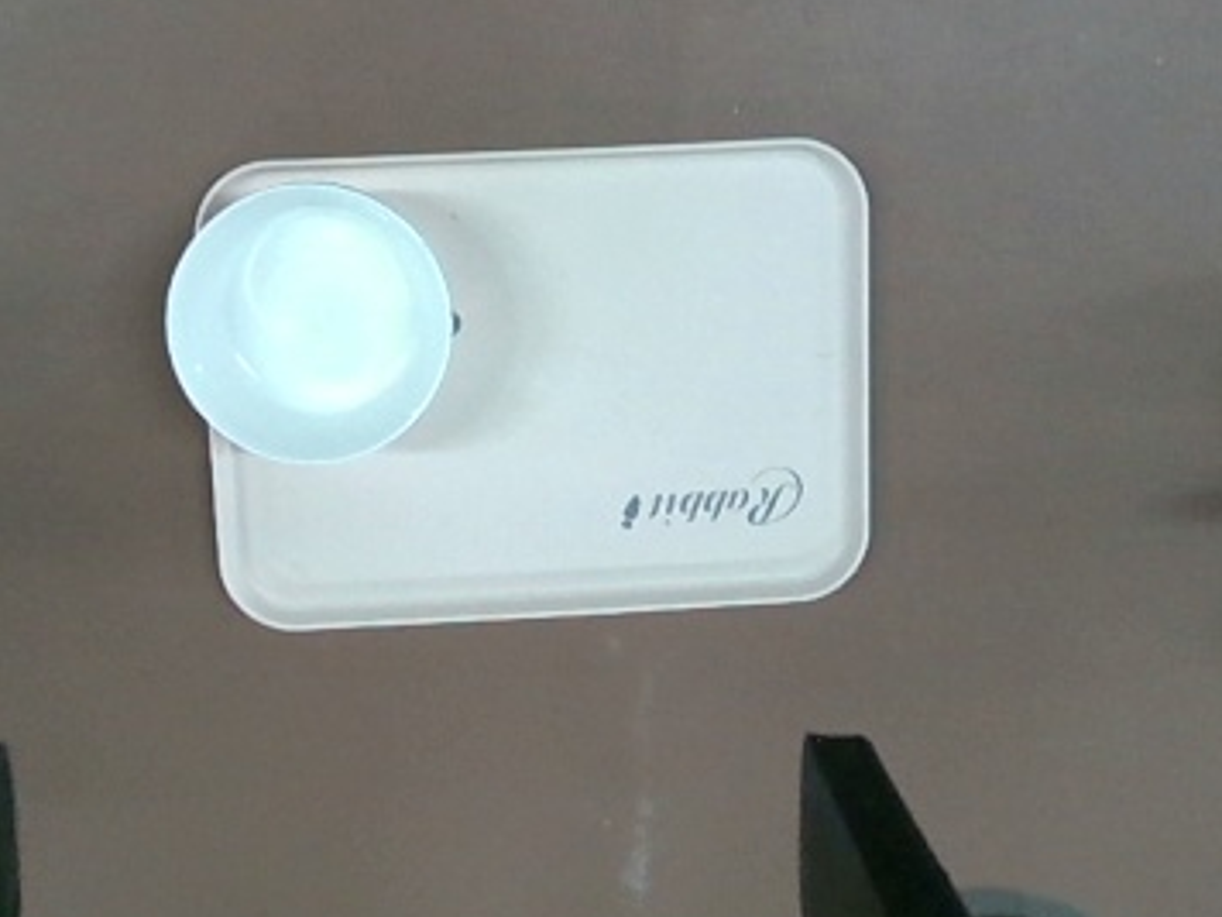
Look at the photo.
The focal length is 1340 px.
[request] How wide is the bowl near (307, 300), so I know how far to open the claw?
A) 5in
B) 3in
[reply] A)
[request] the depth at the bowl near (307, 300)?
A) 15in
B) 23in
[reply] B)
